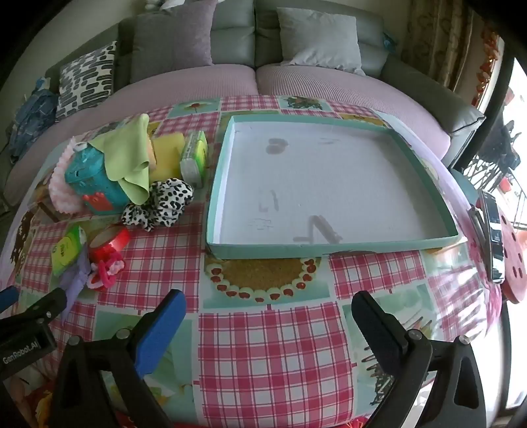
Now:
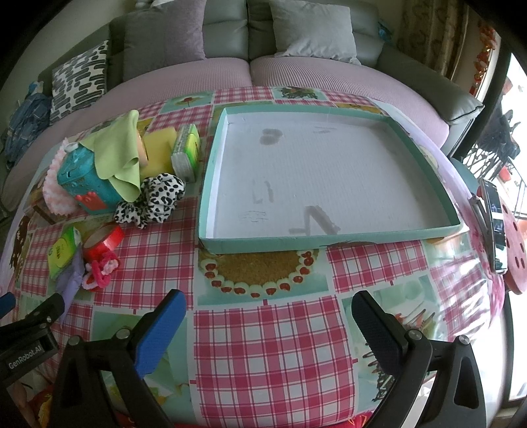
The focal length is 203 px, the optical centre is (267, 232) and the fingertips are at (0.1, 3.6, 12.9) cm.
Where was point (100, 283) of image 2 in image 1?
[105, 283]
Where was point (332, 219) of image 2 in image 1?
[334, 229]
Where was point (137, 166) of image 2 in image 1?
[147, 170]
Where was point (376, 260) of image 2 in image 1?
[376, 269]
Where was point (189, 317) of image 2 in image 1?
[194, 319]
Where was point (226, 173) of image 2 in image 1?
[233, 180]
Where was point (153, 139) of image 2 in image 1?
[162, 144]
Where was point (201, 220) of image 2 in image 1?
[209, 226]
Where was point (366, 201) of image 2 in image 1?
[368, 212]
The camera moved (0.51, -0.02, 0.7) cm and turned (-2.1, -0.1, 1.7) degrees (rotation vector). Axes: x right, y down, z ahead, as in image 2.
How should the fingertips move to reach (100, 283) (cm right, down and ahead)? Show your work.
Match in image 1: (105, 283)
Lens distortion: too large to triangulate
Estimated depth ≈ 13.3 cm
Right of the camera ≈ -15.1 cm
Down from the camera ≈ 4.6 cm
From the fingertips = (right, down, depth) − fingertips = (-15.1, 4.6, 13.3) − (0.1, 3.6, 12.9) = (-15.2, 1.0, 0.4) cm
Is that point where the fingertips would close? no
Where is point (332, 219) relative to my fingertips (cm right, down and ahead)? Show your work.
Match in image 1: (334, 229)
Lens distortion: small
Corrected for the turn = (334, 229) rotated by (2.1, 0.1, -1.7) degrees = (334, 220)
Disparity in x = 334 − 332 = 2 px, too small to triangulate
Estimated depth ≈ 19.9 cm
Right of the camera ≈ 6.6 cm
Down from the camera ≈ -1.4 cm
From the fingertips = (right, down, depth) − fingertips = (6.6, -1.4, 19.9) − (0.1, 3.6, 12.9) = (6.5, -5.0, 7.0) cm
Is that point where the fingertips would close? no
